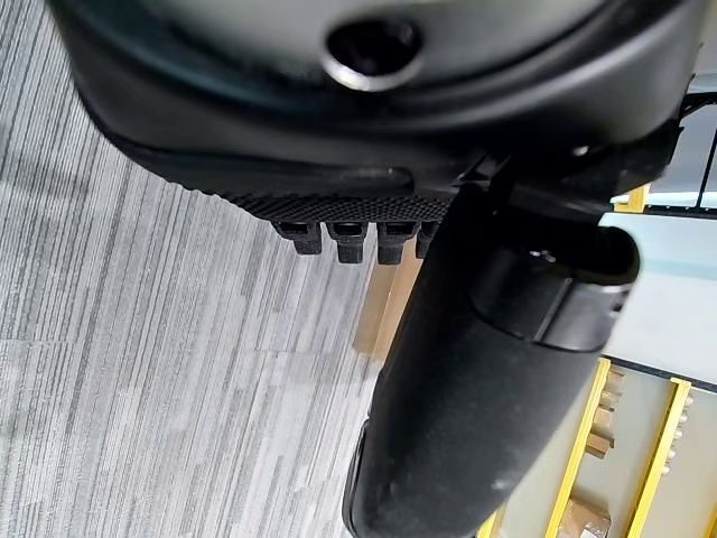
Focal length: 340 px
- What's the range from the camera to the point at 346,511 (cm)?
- About 9.4 cm from the camera.
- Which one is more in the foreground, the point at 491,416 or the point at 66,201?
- The point at 491,416, I think.
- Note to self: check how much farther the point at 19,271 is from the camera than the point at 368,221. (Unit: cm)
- Approximately 33.6 cm.
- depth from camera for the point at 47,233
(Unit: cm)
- That's 46.5 cm.
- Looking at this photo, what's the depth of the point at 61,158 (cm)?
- 45.9 cm or so.
